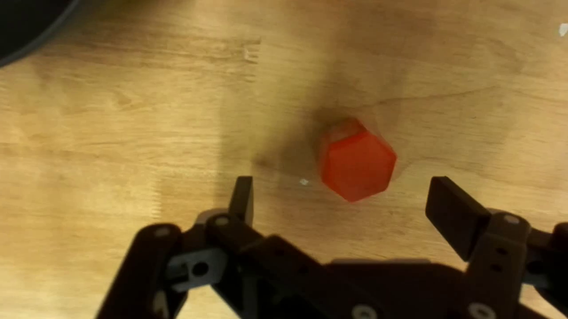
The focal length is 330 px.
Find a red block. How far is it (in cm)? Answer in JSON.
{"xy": [357, 155], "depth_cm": 15.8}
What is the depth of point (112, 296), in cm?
8.0
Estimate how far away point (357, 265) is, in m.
0.096
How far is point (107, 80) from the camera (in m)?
0.173
